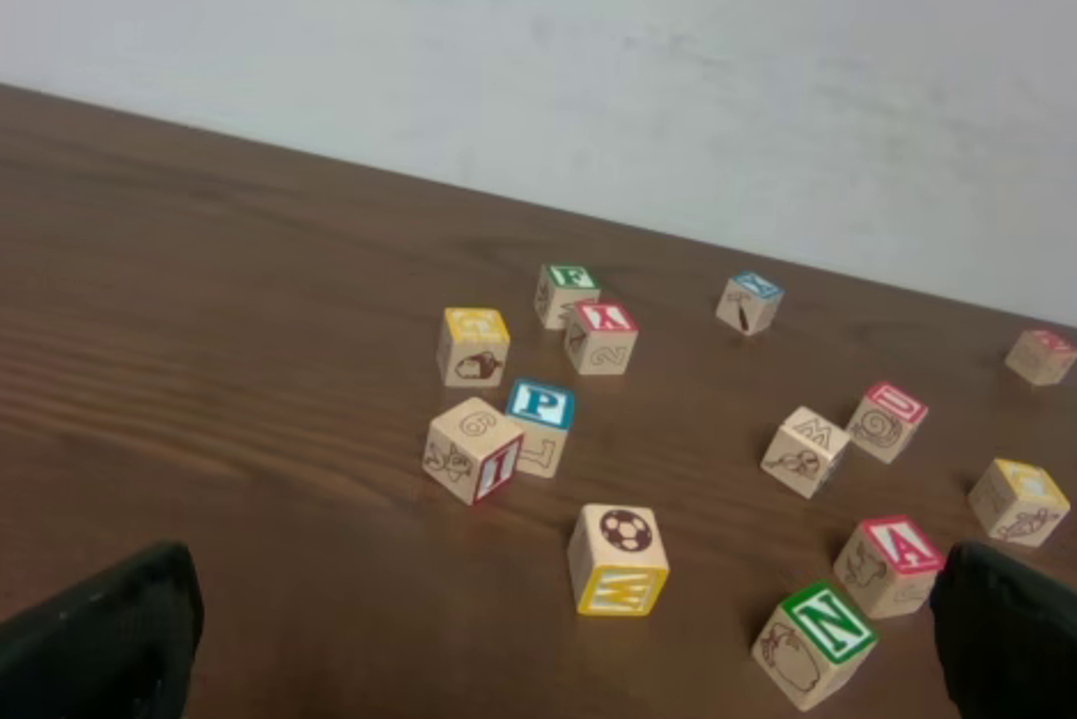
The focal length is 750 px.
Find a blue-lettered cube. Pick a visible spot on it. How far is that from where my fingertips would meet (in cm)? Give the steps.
Where the fingertips would meet: at (553, 586), depth ≈ 9.5 cm
Blue-lettered cube: at (543, 403), depth ≈ 34.4 cm
Forward = object depth − fingertip depth = 34.4 − 9.5 = 24.9 cm
Right of the fingertips ≈ -0.7 cm
Down from the fingertips ≈ 0.3 cm
Total distance = √(forward² + right² + down²) = √(24.9² + (-0.7)² + 0.3²) = 24.9 cm
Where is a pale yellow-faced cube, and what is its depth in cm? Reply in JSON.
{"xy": [1018, 501], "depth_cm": 37.2}
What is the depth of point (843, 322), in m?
0.559
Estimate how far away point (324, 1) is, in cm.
53.5
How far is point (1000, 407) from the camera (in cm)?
50.5
